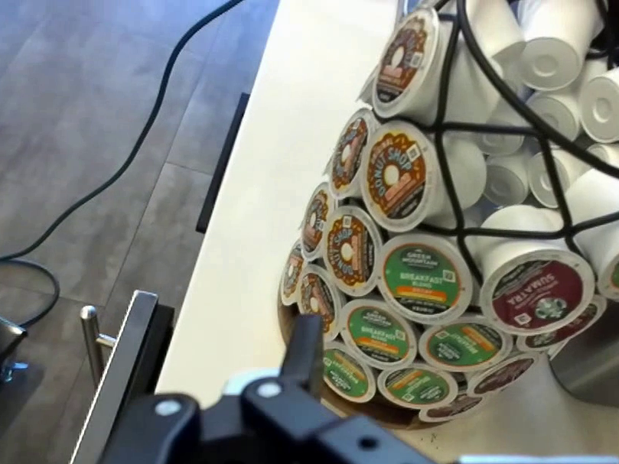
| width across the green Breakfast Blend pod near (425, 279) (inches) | 1.9 |
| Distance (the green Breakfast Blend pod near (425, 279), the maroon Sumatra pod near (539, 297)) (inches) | 2.1 |
